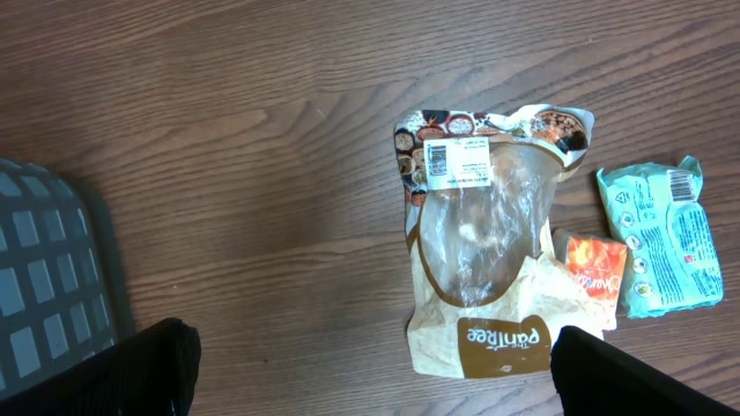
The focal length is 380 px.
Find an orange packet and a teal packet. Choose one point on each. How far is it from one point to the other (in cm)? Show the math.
Orange packet: pixel (592, 255), depth: about 29.3 cm
Teal packet: pixel (672, 282), depth: about 29.0 cm
Gap in the image plane: about 6.4 cm
Depth gap = 29.3 - 29.0 = 0.3 cm
Straight-line distance = sqrt(gap in the image plane^2 + depth gap^2) = sqrt(6.4^2 + 0.3^2) = 6.4 cm
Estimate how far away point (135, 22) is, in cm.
31.6
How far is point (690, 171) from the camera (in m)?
0.293
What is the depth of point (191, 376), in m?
0.097
